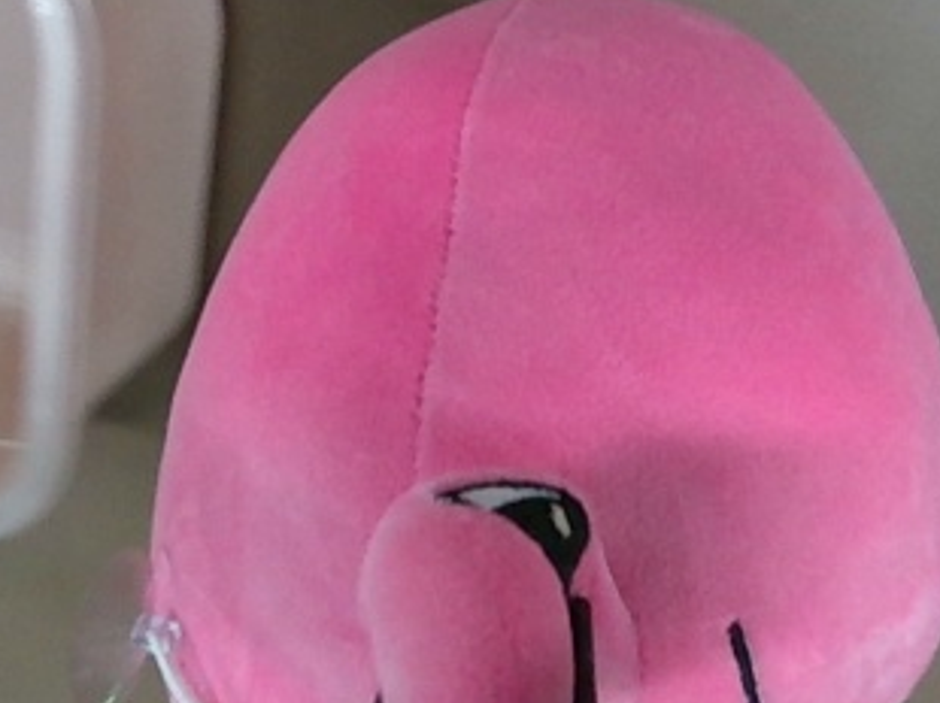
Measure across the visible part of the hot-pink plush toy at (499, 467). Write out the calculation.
True size ≈ 13.3 cm
Opposite edges: (163, 654), (899, 245)
Size in pixels = √((899 − 163)² + (654 − 245)²) = 842 px
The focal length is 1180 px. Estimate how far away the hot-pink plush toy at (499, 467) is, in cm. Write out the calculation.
Depth = focal length × true size / size in pixels = 1180 × 13.3 / 842 = 18.6 cm
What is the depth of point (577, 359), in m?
0.171
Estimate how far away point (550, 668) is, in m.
0.117
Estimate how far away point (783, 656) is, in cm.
16.4
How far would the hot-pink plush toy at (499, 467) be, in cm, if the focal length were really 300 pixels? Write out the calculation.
Depth = focal length × true size / size in pixels = 300 × 13.3 / 842 = 4.7 cm
